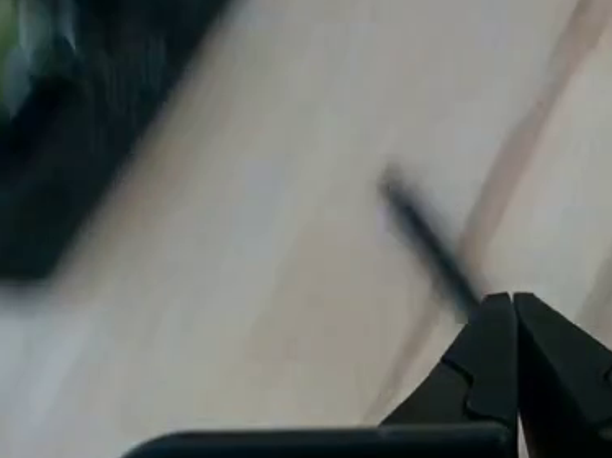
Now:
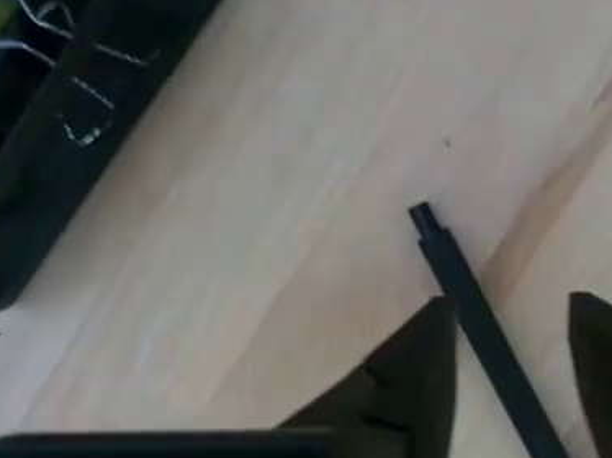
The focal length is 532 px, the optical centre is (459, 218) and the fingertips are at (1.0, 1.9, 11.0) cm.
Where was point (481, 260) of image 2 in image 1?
[458, 225]
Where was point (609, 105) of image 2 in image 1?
[552, 75]
